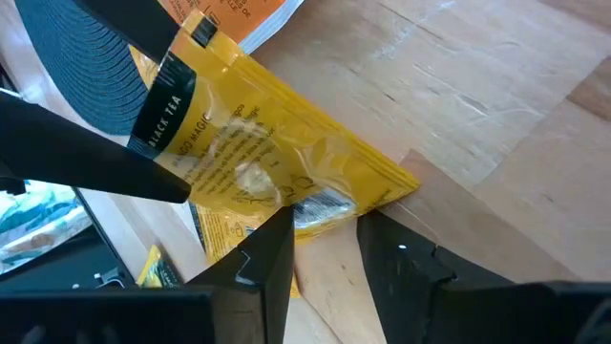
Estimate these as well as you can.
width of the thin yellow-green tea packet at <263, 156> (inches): 3
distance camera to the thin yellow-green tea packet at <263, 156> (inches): 4
